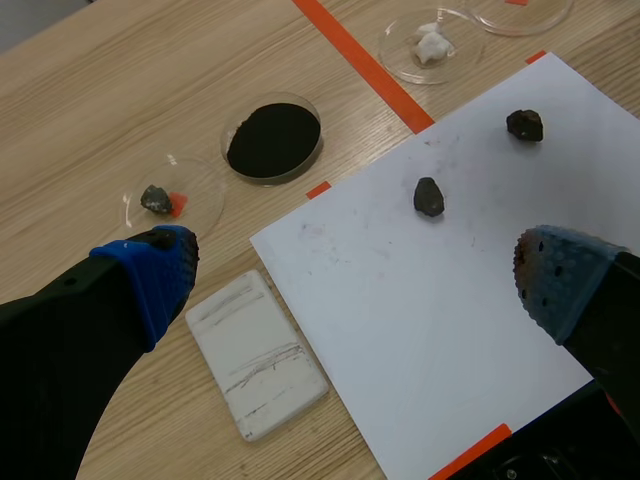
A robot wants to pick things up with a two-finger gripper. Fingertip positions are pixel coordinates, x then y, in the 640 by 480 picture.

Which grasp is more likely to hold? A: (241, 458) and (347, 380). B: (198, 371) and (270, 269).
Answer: B

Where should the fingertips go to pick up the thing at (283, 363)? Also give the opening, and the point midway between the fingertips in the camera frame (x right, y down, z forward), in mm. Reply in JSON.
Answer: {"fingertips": [[204, 385], [306, 317]], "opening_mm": 86, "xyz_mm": [-48, 74, 278]}

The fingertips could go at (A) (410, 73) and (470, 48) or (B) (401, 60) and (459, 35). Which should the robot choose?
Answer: B

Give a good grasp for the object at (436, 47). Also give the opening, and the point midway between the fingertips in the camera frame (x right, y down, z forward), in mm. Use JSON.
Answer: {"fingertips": [[401, 64], [459, 30]], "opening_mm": 64, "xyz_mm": [97, -180, 353]}

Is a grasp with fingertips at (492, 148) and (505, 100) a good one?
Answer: No

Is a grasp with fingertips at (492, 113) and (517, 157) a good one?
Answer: No

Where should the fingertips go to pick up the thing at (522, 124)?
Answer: [[496, 154], [553, 105]]

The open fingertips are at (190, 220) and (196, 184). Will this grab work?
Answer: No

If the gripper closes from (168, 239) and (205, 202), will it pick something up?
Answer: No

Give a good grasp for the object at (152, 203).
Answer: [[143, 223], [178, 187]]

